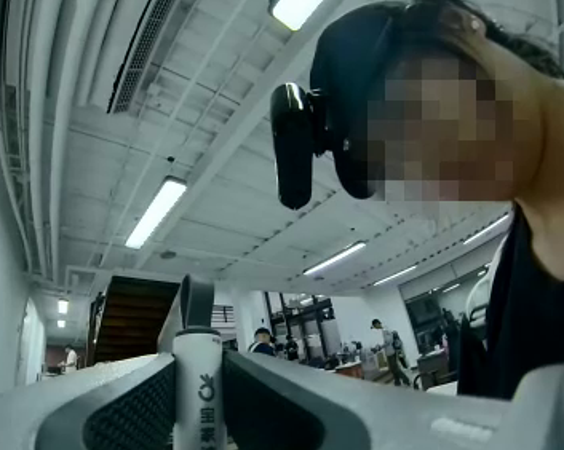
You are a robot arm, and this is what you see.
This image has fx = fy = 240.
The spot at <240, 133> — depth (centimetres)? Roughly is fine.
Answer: 172 centimetres
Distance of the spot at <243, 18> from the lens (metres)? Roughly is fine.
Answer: 1.22 metres
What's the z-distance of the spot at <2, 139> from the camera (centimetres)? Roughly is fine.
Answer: 79 centimetres
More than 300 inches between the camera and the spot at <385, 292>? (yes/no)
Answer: No
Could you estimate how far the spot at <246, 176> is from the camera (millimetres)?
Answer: 2427 millimetres
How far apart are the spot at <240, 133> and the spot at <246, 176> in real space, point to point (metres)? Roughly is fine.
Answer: 0.73 metres
